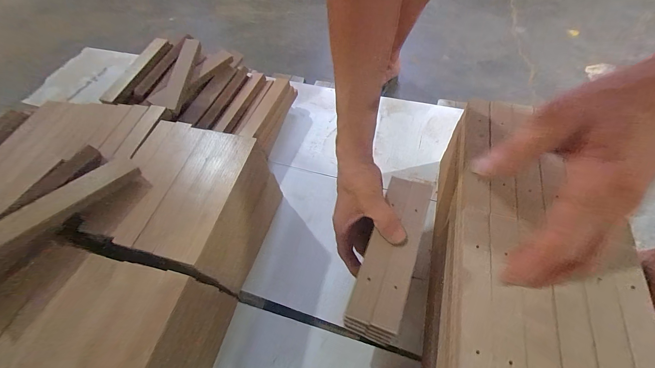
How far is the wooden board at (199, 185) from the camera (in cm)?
35.1
